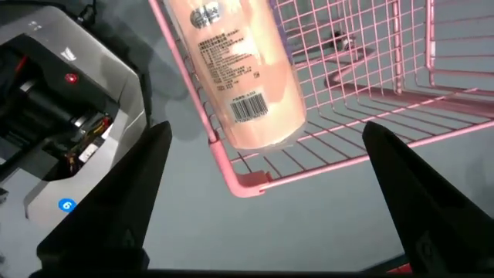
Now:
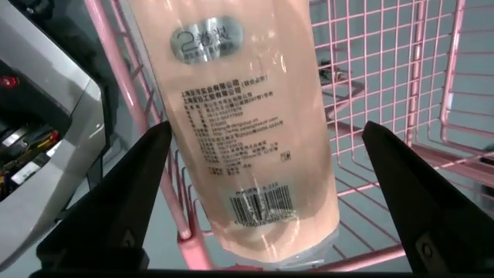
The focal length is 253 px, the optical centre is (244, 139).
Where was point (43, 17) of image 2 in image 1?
[89, 23]
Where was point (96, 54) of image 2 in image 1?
[130, 50]
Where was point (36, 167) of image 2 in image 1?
[95, 147]
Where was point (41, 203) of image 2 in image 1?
[102, 175]
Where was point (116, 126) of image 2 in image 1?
[152, 112]
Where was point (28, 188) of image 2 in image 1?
[91, 164]
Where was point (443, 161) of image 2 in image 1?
[425, 99]
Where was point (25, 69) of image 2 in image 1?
[82, 67]
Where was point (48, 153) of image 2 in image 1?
[102, 136]
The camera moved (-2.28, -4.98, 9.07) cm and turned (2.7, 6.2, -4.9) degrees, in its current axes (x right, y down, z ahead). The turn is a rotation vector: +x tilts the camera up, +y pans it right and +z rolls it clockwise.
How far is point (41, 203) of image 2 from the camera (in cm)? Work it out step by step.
Match in image 1: (102, 175)
Lens distortion: small
With the camera's turn undone = (102, 175) rotated by (-2.7, -6.2, 4.9) degrees = (59, 176)
Shift in y = 176 - 203 = -27 px
Pixels from centre = 176 - 139 = 37 px
Depth = (focal length * move down - pixels from centre * move ahead) / shift = (253 * (-4.98) - 37 * 9.07) / (-27) = (-1259.94 - 335.59) / (-27) = -1595.53 / (-27) = 59.1 cm
